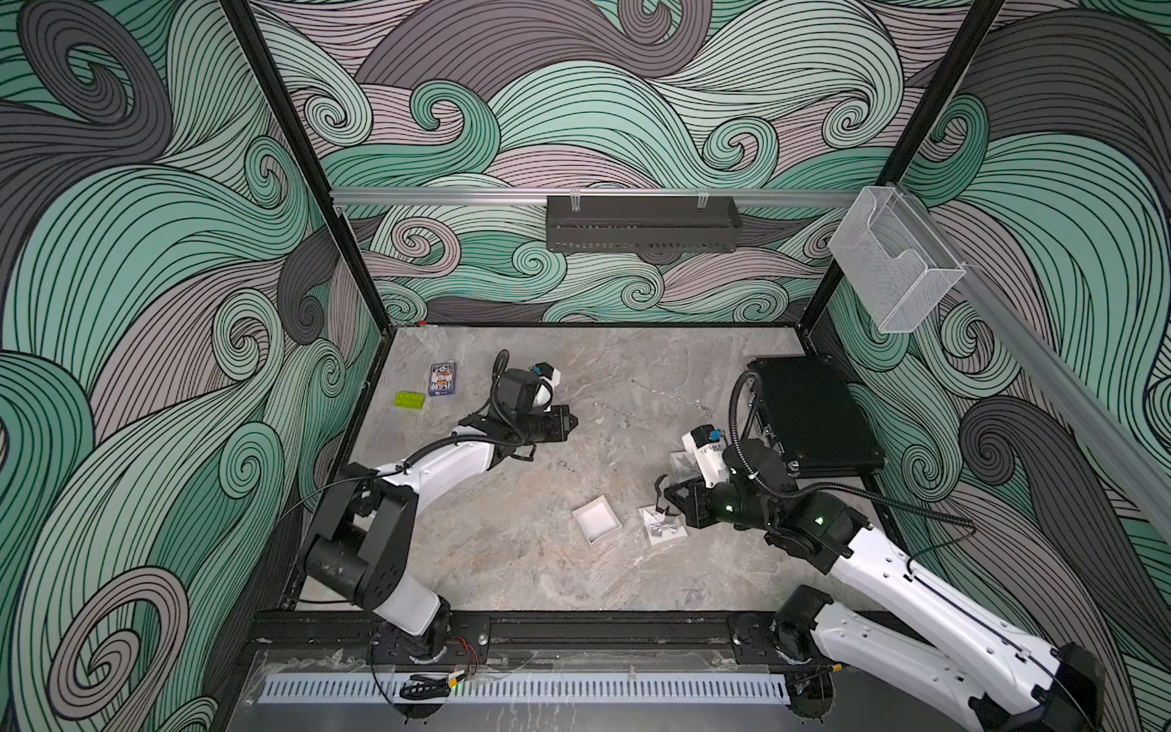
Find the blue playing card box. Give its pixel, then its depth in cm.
(442, 374), 110.5 cm
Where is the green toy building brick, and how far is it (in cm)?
(402, 400), 105.4 cm
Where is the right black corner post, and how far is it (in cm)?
(818, 299), 118.8 cm
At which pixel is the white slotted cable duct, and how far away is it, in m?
(369, 688), 0.710 m
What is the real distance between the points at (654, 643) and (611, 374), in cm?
58.5
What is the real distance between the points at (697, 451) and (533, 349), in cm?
61.5
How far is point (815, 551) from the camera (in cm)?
51.7
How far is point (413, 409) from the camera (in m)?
1.055
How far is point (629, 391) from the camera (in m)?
1.094
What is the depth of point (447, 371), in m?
1.111
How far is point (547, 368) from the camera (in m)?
0.834
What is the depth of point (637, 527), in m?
0.877
